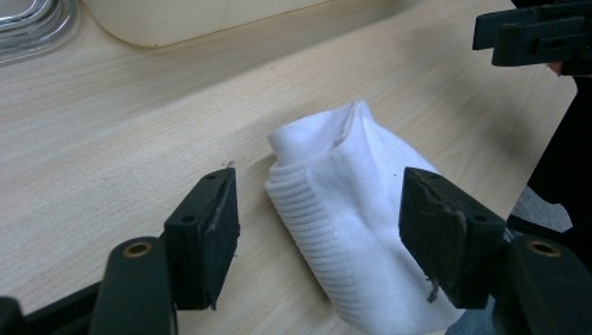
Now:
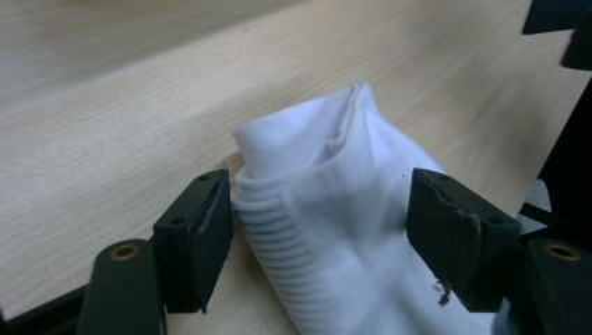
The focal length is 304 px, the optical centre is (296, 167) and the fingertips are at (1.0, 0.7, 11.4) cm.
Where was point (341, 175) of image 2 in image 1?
[346, 157]
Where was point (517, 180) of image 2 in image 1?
[508, 183]
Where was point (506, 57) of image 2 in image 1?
[489, 82]
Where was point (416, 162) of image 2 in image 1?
[409, 162]
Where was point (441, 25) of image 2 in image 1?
[428, 59]
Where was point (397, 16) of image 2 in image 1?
[389, 52]
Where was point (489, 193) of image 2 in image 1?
[481, 194]
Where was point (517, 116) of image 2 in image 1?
[503, 130]
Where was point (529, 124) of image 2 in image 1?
[516, 136]
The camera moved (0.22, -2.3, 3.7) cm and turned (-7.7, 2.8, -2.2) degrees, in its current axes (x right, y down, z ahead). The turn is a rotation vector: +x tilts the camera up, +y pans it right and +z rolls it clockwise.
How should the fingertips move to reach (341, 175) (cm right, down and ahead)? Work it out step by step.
Same point in image 1: (346, 157)
Lens distortion: small
With the camera's turn undone = (346, 157) rotated by (7.7, -2.8, 2.2) degrees = (333, 118)
Shift in y = 118 - 175 = -57 px
Pixels from centre = 118 - 167 = -49 px
Depth = (focal length * move down - pixels from centre * move ahead) / shift = (304 * (-2.3) - (-49) * 3.7) / (-57) = (-699.2 - (-181.3)) / (-57) = -517.9 / (-57) = 9.1 cm
Right of the camera = (x - centre x) * depth / focal length = (341 - 296) * 9.1 / 304 = 1.3 cm
Down from the camera = (y - centre y) * depth / focal length = (175 - 167) * 9.1 / 304 = 0.2 cm
From the fingertips = (right, down, depth) - fingertips = (1.3, 0.2, 9.1) - (1.0, 0.7, 11.4) = (0.3, -0.5, -2.3) cm
Would closing now pinch that exact spot? maybe
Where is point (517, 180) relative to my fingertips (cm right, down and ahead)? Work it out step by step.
Same point in image 1: (508, 183)
Lens distortion: small
With the camera's turn undone = (508, 183) rotated by (7.7, -2.8, 2.2) degrees = (487, 150)
Shift in x = 487 - 517 = -30 px
Pixels from centre = 487 - 296 = 191 px
Depth = (focal length * move right - pixels from centre * move ahead) / shift = (304 * 0.22 - 191 * 3.7) / (-30) = (66.88 - 706.7) / (-30) = -639.82 / (-30) = 21.3 cm
Right of the camera: about 15.7 cm
Down from the camera: about 0.9 cm
From the fingertips = (right, down, depth) - fingertips = (15.7, 0.9, 21.3) - (1.0, 0.7, 11.4) = (14.7, 0.2, 9.9) cm
Would closing now pinch that exact spot? no
